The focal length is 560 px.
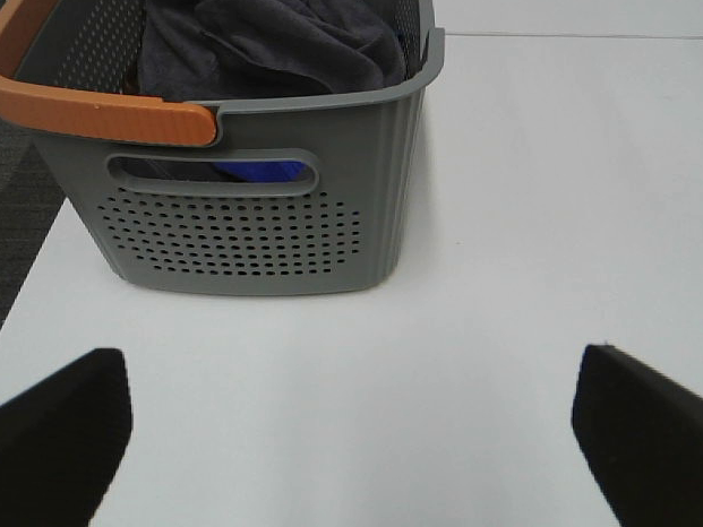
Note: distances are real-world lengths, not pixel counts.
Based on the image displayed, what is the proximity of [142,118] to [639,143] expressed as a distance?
47.2cm

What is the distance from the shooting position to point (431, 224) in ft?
1.59

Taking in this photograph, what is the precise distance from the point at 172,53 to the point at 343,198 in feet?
0.92

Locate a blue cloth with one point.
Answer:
(259, 170)

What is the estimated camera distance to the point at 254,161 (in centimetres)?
30.7

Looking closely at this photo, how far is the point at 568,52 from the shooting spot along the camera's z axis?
64.8cm

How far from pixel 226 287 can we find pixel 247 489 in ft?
0.47

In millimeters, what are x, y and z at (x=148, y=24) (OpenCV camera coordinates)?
(-190, -225, 521)

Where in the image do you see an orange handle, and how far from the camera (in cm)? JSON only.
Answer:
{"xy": [96, 112], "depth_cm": 28.5}

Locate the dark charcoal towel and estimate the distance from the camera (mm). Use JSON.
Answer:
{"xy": [271, 44], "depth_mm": 496}

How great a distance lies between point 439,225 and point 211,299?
0.20 m

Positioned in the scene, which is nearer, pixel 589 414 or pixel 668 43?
pixel 589 414

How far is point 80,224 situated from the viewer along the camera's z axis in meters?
0.49

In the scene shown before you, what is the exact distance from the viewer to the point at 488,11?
2.319 ft

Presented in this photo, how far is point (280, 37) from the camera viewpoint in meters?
0.49

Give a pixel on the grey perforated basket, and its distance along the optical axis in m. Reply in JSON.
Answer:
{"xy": [255, 225], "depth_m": 0.361}

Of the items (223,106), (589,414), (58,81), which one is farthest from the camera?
(58,81)

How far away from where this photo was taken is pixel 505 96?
23.51 inches

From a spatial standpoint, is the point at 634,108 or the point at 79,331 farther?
the point at 634,108

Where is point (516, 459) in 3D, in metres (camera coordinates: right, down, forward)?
(0.104, 0.124, 0.360)

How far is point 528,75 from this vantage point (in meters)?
0.62
